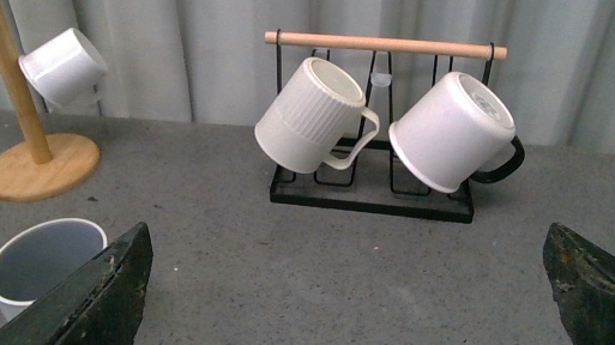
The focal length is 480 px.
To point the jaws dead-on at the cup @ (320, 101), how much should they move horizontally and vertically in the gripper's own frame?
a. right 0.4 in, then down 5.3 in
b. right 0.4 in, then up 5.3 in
a. right 0.4 in, then down 5.3 in
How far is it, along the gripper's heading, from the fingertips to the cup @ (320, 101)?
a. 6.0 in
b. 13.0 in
b. 13.0 in
